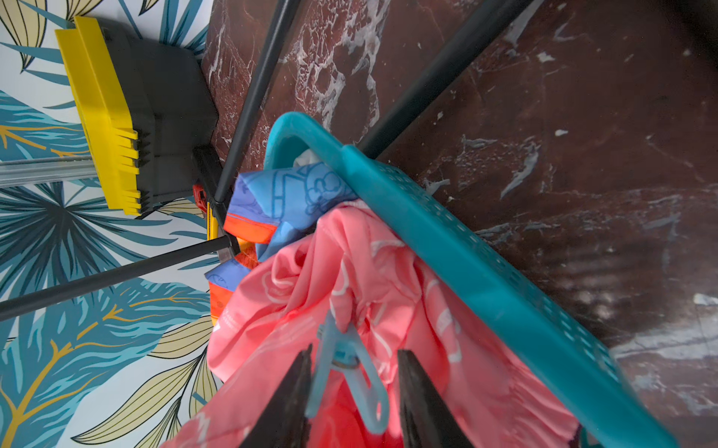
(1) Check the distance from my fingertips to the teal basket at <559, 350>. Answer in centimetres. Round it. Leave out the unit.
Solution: 8
